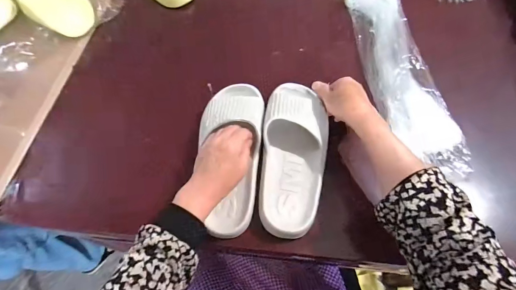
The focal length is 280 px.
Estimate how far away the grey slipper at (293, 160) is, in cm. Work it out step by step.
Edge pixels: (298, 83), (289, 239)
Real size across the view ≈ 25.0 cm
Size in the image = √((298 − 289)² + (239 − 83)²) = 156 px
Depth = focal length × real size ÷ size in the image = 280 × 25.0 ÷ 156 = 44.9 cm
